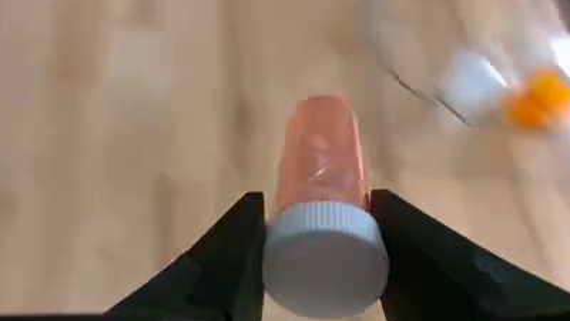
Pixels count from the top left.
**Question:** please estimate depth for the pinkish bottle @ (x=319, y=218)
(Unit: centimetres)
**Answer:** 8.9

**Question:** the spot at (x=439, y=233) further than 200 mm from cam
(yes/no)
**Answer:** no

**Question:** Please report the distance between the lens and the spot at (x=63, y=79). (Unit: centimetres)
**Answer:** 33.8

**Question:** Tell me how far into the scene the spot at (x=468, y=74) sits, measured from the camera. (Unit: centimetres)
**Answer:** 31.8

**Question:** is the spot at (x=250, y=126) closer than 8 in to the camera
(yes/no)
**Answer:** no

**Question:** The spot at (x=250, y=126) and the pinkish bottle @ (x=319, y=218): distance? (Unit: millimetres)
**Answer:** 262

